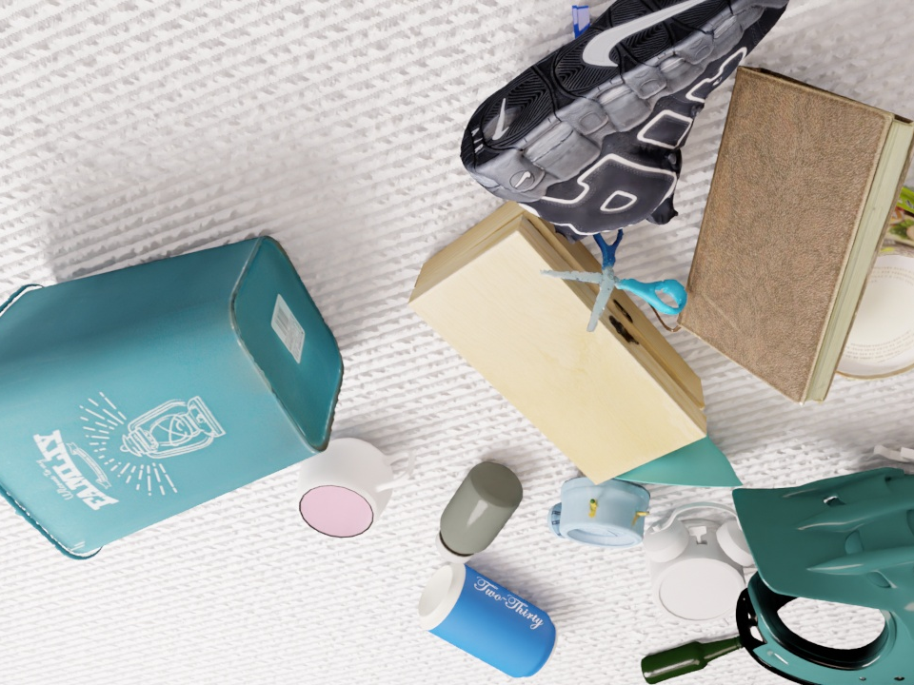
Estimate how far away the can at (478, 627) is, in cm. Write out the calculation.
Edge pixels: (425, 586), (549, 655)
True size ≈ 15.6 cm
Size in the image = √((549 − 425)² + (655 − 586)²) = 142 px
Focal length ≈ 870 px
Depth = focal length × true size / size in the image = 870 × 15.6 / 142 = 95.6 cm
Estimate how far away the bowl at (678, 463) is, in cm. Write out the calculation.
Edge pixels: (615, 477), (739, 478)
True size ≈ 11.5 cm
Size in the image = √((739 − 615)² + (478 − 477)²) = 124 px
Depth = focal length × true size / size in the image = 870 × 11.5 / 124 = 80.7 cm
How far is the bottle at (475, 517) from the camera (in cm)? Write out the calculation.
Edge pixels: (507, 467), (448, 554)
True size ≈ 10.6 cm
Size in the image = √((507 − 448)² + (554 − 467)²) = 105 px
Depth = focal length × true size / size in the image = 870 × 10.6 / 105 = 87.8 cm
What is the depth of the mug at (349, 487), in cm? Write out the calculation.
Edge pixels: (298, 482), (410, 482)
True size ≈ 10.7 cm
Size in the image = 410 − 298 = 112 px
Depth = focal length × true size / size in the image = 870 × 10.7 / 112 = 83.1 cm
